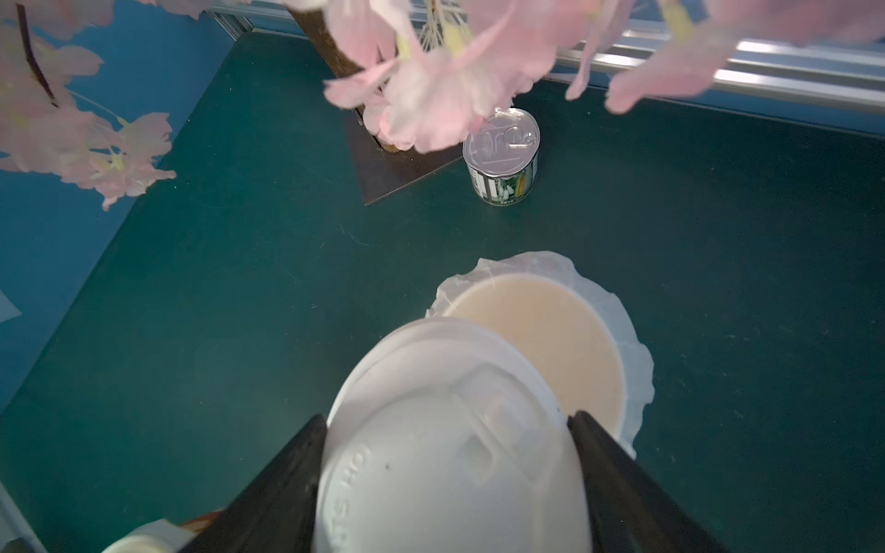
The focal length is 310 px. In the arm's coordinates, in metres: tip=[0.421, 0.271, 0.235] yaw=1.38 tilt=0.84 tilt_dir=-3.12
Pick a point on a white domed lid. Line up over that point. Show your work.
White domed lid: at (445, 459)
Spot straight below the gripper: (443, 442)
Offset right in the image: about 0.007 m
Offset up in the image: about 0.000 m
Image right, in the arm's axes = (cos(yaw), sin(yaw)) = (cos(1.38), sin(1.38)) = (0.190, 0.982)
Image up, in the arm's axes = (-sin(yaw), cos(yaw)) = (-0.982, 0.190)
Move = offset right * image right + offset up * image up = 0.007 * (0.190, 0.982) + 0.000 * (-0.982, 0.190) = (0.001, 0.007) m
Goal = tip + move = (0.421, 0.271) + (0.001, 0.007) = (0.422, 0.278) m
Length of the move = sqrt(0.001^2 + 0.007^2) = 0.007 m
Lined up before the move (within 0.02 m)? 0.007 < 0.02, so yes
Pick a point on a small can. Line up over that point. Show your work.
Small can: at (502, 158)
Spot straight below the gripper: (443, 442)
Offset right in the image: about 0.022 m
Offset up in the image: about 0.214 m
Image right, in the arm's axes = (cos(yaw), sin(yaw)) = (cos(1.38), sin(1.38)) = (0.190, 0.982)
Image up, in the arm's axes = (-sin(yaw), cos(yaw)) = (-0.982, 0.190)
Move = offset right * image right + offset up * image up = 0.022 * (0.190, 0.982) + 0.214 * (-0.982, 0.190) = (-0.206, 0.062) m
Goal = tip + move = (0.421, 0.271) + (-0.206, 0.062) = (0.215, 0.333) m
Length of the move = sqrt((-0.206)^2 + 0.062^2) = 0.215 m
Lined up before the move (within 0.02 m)? 0.215 >= 0.02, so no
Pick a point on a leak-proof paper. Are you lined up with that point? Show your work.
Leak-proof paper: at (632, 344)
Spot straight below the gripper: (443, 442)
Offset right in the image: about 0.076 m
Offset up in the image: about 0.033 m
Image right, in the arm's axes = (cos(yaw), sin(yaw)) = (cos(1.38), sin(1.38)) = (0.190, 0.982)
Image up, in the arm's axes = (-sin(yaw), cos(yaw)) = (-0.982, 0.190)
Move = offset right * image right + offset up * image up = 0.076 * (0.190, 0.982) + 0.033 * (-0.982, 0.190) = (-0.018, 0.081) m
Goal = tip + move = (0.421, 0.271) + (-0.018, 0.081) = (0.403, 0.352) m
Length of the move = sqrt((-0.018)^2 + 0.081^2) = 0.083 m
Lined up (within 0.02 m)? 0.083 >= 0.02, so no
